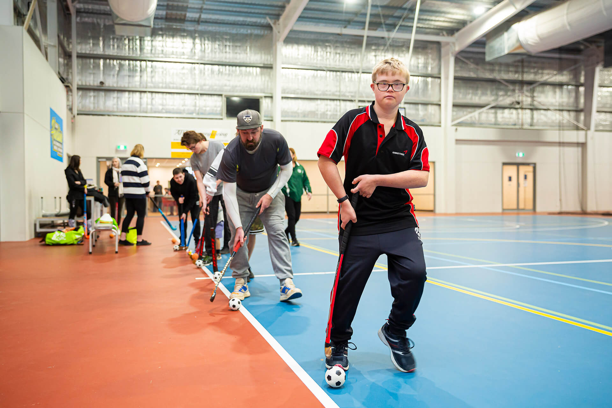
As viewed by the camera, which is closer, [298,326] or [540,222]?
[298,326]

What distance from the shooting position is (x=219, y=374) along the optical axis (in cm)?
255

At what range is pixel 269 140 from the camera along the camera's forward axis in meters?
4.14

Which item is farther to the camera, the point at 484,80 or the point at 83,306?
the point at 484,80

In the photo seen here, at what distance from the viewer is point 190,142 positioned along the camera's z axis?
6.09 m

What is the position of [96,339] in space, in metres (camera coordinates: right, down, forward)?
(-1.50, 0.97, 3.18)

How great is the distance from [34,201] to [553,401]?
11766mm

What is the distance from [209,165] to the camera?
6.21 meters

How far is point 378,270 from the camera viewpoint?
5930 mm

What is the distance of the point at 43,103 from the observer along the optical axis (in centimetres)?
1199

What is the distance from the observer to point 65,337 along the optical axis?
323 centimetres

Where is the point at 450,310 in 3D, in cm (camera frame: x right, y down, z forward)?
(125, 93, 386)

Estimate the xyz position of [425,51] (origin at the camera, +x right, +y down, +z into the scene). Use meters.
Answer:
(6.20, -7.92, 23.02)

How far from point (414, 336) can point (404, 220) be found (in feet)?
3.47

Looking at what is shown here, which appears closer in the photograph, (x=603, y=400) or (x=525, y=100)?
(x=603, y=400)

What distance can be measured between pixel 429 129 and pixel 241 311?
20306 millimetres

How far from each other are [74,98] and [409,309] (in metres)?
20.0

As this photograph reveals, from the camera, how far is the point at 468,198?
23219mm

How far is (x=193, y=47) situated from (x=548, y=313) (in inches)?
801

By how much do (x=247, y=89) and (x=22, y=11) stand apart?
36.2ft

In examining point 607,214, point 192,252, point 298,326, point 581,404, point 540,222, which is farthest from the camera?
point 607,214

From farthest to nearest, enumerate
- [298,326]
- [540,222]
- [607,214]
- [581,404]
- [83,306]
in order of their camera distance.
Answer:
[607,214], [540,222], [83,306], [298,326], [581,404]

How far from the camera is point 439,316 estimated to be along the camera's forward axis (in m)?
3.68
